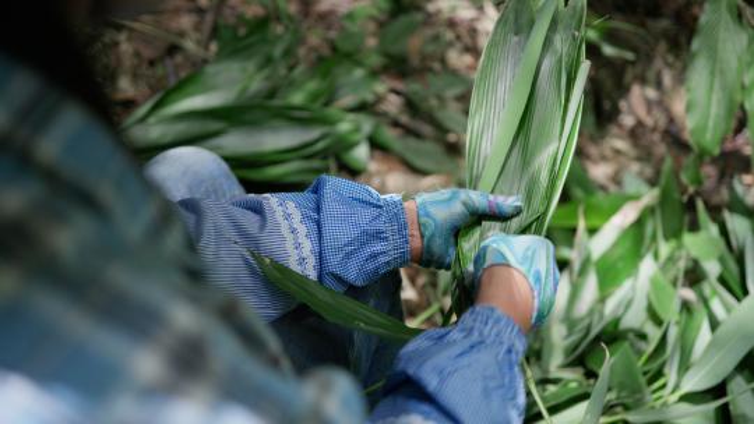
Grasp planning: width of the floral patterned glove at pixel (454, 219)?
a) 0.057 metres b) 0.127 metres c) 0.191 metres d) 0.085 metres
d)
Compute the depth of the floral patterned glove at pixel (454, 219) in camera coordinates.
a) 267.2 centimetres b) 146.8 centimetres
b)
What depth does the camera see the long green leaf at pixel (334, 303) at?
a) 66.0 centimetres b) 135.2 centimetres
b)
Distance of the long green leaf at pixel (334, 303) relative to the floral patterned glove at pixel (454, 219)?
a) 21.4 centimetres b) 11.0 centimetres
a)
